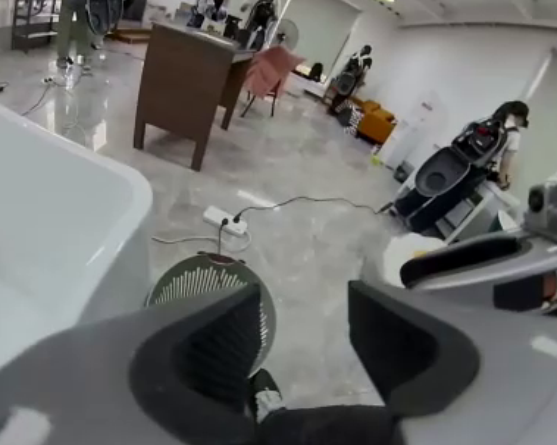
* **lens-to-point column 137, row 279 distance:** 0.41 metres.
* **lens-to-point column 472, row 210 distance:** 1.46 metres.
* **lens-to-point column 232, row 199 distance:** 1.28 metres.
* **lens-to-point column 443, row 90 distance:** 2.35 metres.
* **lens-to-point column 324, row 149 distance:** 2.48 metres.
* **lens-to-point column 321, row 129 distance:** 2.99 metres.
